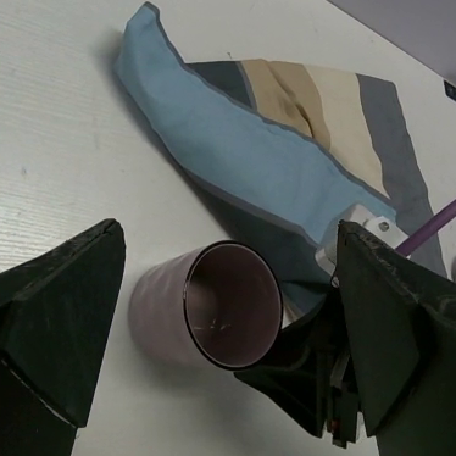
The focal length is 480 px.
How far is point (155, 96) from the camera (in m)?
0.41
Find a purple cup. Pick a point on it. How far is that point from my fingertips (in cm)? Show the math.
Where the fingertips would meet: at (228, 231), depth ≈ 14.9 cm
Purple cup: at (207, 306), depth ≈ 41.2 cm
Ahead = object depth − fingertip depth = 41.2 − 14.9 = 26.3 cm
Right of the fingertips ≈ -2.7 cm
Down from the fingertips ≈ 9.4 cm
Distance = √(ahead² + right² + down²) = √(26.3² + (-2.7)² + 9.4²) = 28.1 cm
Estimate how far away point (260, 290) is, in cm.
37.0
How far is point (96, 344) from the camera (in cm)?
12.3
